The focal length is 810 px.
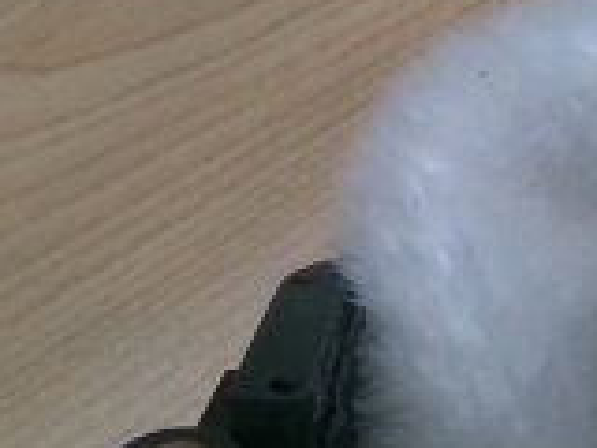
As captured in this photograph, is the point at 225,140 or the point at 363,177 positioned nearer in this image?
the point at 363,177

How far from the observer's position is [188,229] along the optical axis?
13.0cm

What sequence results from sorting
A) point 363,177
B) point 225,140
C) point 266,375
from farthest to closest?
point 225,140, point 363,177, point 266,375

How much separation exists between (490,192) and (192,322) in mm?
50

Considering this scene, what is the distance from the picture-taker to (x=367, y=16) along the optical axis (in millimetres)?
136

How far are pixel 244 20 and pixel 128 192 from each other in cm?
3.4

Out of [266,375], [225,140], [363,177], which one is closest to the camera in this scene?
[266,375]

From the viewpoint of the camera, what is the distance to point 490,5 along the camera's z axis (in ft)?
0.437

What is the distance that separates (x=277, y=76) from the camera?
0.443ft

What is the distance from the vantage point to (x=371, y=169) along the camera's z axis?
115 mm

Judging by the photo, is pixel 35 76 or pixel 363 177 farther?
pixel 35 76

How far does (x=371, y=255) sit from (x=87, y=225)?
0.053 m

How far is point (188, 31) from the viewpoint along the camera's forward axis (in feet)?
0.460

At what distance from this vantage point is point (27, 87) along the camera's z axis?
14.1 cm

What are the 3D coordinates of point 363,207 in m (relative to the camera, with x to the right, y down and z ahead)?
(0.009, -0.002, 0.106)

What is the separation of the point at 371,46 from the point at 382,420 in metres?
0.066

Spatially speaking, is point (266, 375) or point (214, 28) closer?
point (266, 375)

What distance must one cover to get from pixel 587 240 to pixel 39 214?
84mm

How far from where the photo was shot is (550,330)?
0.094 m

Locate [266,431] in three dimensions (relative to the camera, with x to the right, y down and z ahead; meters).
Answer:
(-0.003, 0.018, 0.072)

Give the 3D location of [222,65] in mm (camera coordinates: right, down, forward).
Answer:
(-12, -26, 137)

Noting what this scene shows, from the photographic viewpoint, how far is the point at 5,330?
129mm
